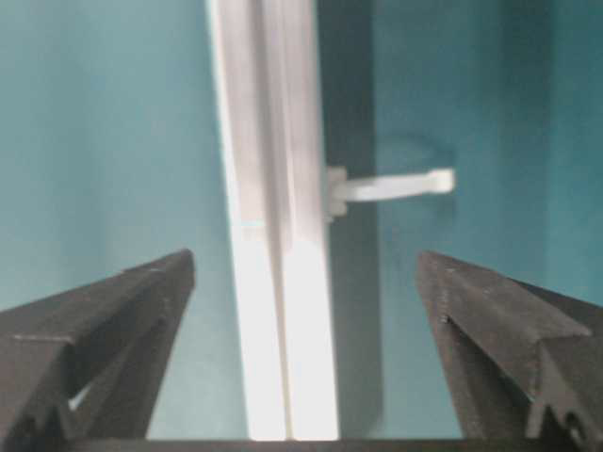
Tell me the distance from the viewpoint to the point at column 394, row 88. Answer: 24.1 centimetres
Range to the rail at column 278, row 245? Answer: 20.6 centimetres
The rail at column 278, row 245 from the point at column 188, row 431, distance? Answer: 12.0 centimetres
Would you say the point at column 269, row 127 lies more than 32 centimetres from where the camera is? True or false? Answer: false
